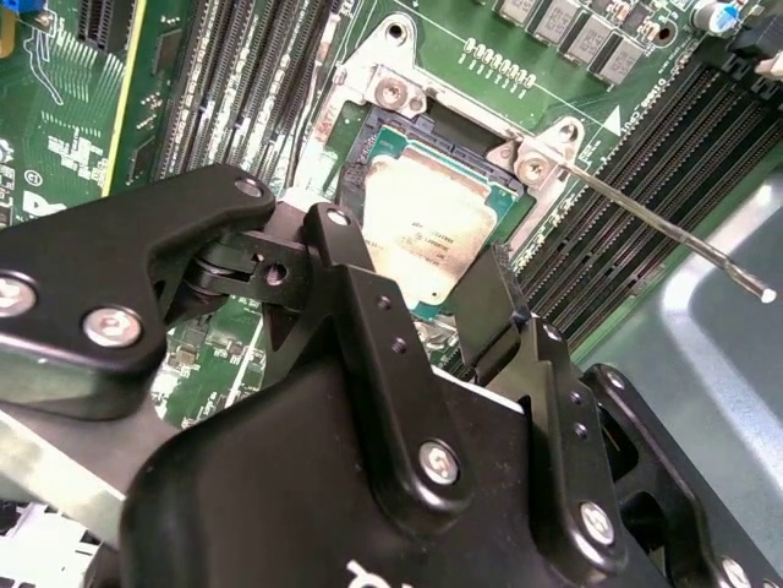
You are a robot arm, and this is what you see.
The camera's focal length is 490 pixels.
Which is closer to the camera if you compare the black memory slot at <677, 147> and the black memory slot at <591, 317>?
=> the black memory slot at <677, 147>
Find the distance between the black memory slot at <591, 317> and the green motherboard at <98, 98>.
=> 0.173 m
